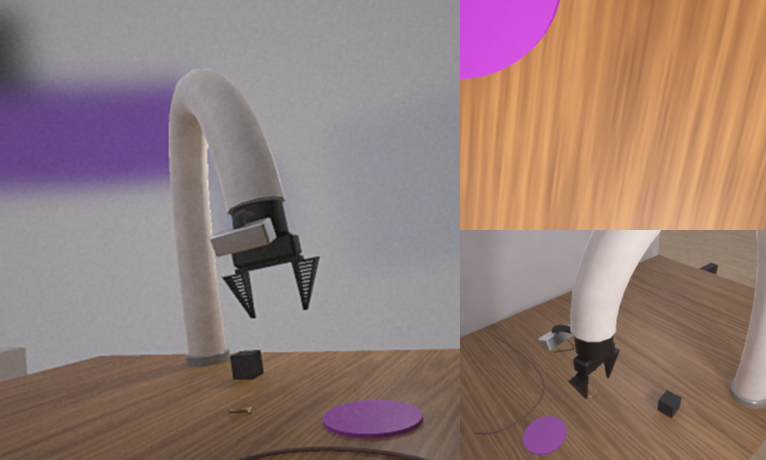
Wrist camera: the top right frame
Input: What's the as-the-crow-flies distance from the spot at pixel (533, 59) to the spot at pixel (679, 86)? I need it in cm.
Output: 5.9 centimeters
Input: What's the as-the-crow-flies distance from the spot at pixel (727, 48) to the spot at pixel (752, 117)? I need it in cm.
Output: 3.1 centimeters
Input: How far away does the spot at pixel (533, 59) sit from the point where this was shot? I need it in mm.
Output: 192 millimeters
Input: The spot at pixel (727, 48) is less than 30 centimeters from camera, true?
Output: Yes
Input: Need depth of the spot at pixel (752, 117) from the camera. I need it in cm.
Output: 18.7 centimeters
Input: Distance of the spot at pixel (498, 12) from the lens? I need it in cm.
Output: 18.3 centimeters
